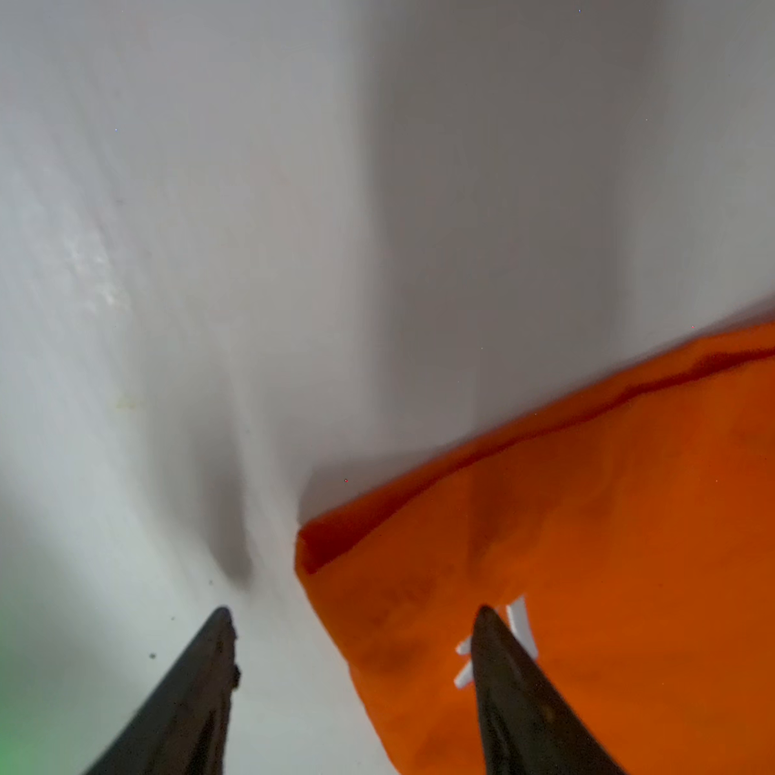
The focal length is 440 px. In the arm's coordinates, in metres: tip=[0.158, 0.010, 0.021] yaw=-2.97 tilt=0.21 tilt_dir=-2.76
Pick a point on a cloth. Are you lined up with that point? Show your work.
Cloth: at (717, 523)
Where the gripper would land: (337, 584)
Error right in the picture ≈ 0.106 m
Error up in the picture ≈ 0.002 m
Picture right, in the arm's axes = (cos(yaw), sin(yaw)) = (cos(-2.97), sin(-2.97)) = (-0.985, -0.171)
Picture up, in the arm's axes = (-sin(yaw), cos(yaw)) = (0.171, -0.985)
Move = error right × picture right + error up × picture up = 0.106 × (-0.985, -0.171) + 0.002 × (0.171, -0.985) = (-0.104, -0.020) m
Target = tip + move = (0.158, 0.010) + (-0.104, -0.020) = (0.054, -0.010) m
Distance to move = √((-0.104)² + (-0.020)²) = 0.106 m
Lined up (within 0.02 m)? 0.106 ≥ 0.02, so no
